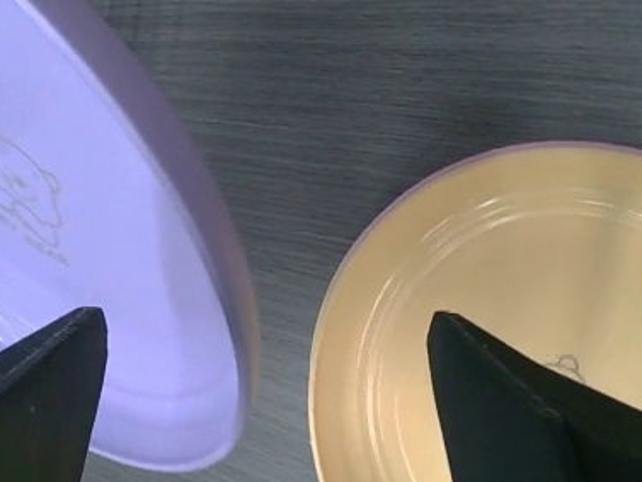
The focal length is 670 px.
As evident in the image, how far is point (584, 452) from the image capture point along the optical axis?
0.077 meters

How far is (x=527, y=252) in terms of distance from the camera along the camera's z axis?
0.880ft

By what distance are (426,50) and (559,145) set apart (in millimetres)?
93

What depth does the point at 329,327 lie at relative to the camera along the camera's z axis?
29.5cm

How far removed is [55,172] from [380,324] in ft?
0.529

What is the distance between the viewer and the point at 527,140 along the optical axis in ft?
0.931

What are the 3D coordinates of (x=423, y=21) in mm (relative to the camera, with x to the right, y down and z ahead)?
(46, -100, 308)

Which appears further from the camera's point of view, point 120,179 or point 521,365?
point 120,179

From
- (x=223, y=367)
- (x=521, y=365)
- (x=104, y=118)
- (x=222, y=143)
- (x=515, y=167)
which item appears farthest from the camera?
(x=222, y=143)

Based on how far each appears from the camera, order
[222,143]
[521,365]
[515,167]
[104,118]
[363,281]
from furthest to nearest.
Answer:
[222,143] > [363,281] > [515,167] > [104,118] > [521,365]

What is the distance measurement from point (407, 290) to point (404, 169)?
0.193 feet

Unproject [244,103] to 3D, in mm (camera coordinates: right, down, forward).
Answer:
(-42, -75, 360)

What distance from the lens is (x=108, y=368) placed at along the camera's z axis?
0.724ft

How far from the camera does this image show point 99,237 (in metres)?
0.190

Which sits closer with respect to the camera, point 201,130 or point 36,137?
point 36,137

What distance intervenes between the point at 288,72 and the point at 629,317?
198mm

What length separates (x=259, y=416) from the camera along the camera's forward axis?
352mm

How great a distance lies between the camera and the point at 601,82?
0.887ft

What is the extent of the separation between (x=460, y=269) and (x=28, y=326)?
0.565 feet

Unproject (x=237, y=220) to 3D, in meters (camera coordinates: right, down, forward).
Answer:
(-0.046, -0.011, 0.361)

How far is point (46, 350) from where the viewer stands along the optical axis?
11.1 cm

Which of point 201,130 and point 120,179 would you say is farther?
point 201,130

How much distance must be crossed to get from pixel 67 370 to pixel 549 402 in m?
0.081
